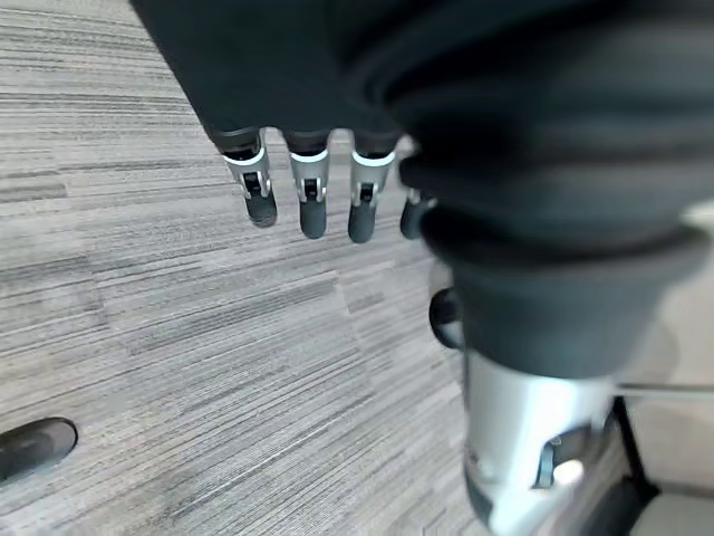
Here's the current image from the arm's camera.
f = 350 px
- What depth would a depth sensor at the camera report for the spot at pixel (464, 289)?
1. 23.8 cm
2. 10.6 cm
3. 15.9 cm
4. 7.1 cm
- 4
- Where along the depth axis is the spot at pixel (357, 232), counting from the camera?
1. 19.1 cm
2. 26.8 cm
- 1
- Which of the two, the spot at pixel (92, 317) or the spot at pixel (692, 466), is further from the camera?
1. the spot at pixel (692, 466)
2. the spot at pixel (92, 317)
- 1
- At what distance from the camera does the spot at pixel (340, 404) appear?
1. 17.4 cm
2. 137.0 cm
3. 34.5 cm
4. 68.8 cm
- 4
